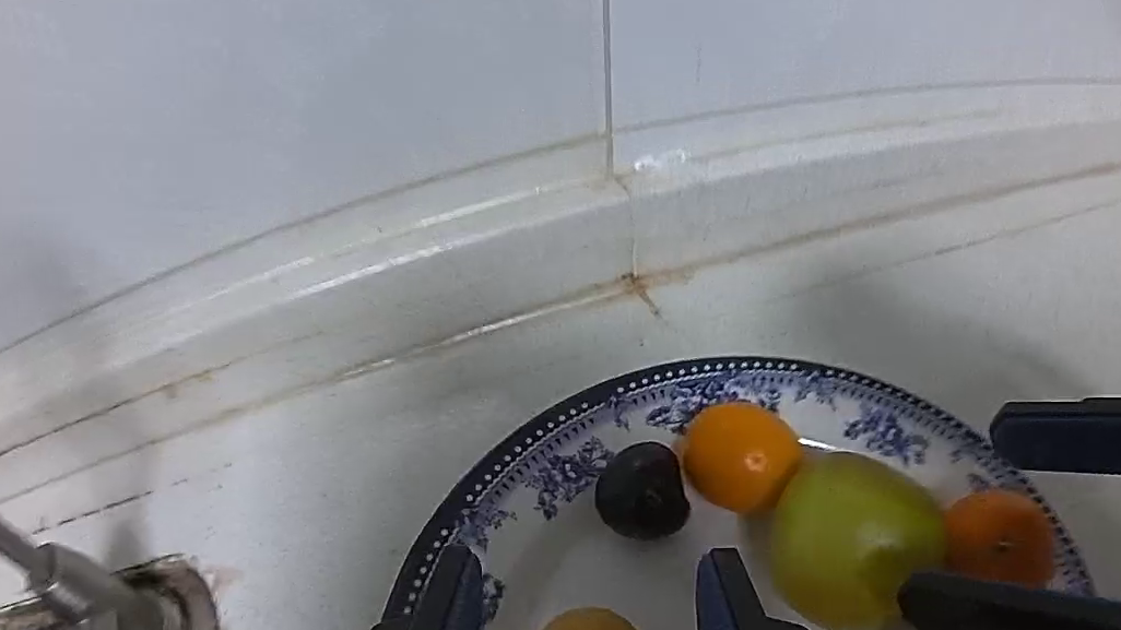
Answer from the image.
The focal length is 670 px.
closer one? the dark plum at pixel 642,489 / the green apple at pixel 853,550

the green apple

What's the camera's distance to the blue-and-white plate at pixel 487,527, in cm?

19.5 cm

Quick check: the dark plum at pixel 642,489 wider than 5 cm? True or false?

false

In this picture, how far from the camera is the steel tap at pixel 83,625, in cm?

15.8 cm

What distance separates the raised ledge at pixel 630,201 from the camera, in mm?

241 mm

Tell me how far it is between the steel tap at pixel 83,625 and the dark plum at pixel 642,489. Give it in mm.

182 mm

